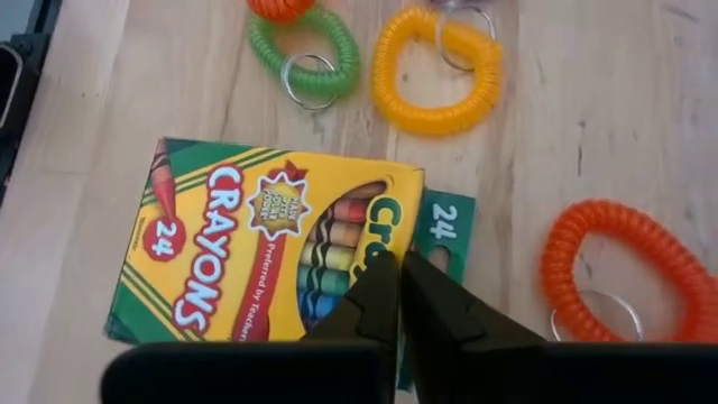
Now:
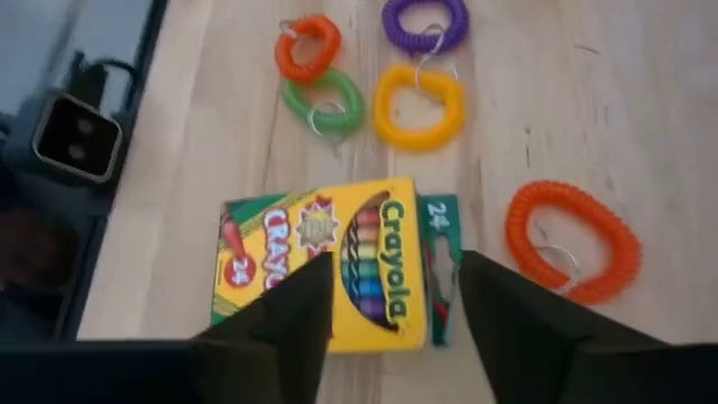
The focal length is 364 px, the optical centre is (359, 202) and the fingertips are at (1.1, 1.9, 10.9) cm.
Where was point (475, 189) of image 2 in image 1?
[500, 192]
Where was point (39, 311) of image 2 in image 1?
out of view
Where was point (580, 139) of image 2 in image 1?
[656, 144]
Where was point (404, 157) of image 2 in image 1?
[409, 143]
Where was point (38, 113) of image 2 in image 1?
out of view
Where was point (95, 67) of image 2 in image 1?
out of view
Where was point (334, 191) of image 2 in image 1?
[312, 162]
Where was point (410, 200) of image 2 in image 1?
[411, 203]
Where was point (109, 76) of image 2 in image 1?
out of view
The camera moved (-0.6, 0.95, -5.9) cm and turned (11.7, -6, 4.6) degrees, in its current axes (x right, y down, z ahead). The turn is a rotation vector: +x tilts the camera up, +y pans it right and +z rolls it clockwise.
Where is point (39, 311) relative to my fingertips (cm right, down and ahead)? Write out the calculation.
In image 1: out of view, so can't triangulate
Depth by eye ≈ 23.1 cm
Right of the camera ≈ -20.6 cm
Down from the camera ≈ 7.0 cm
From the fingertips = (right, down, depth) − fingertips = (-20.6, 7.0, 23.1) − (1.1, 1.9, 10.9) = (-21.7, 5.1, 12.2) cm
Between the fingers? no
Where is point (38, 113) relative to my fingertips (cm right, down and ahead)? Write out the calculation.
In image 1: out of view, so can't triangulate
Depth by eye ≈ 20.3 cm
Right of the camera ≈ -18.1 cm
Down from the camera ≈ -5.0 cm
From the fingertips = (right, down, depth) − fingertips = (-18.1, -5.0, 20.3) − (1.1, 1.9, 10.9) = (-19.2, -6.9, 9.4) cm
Between the fingers? no
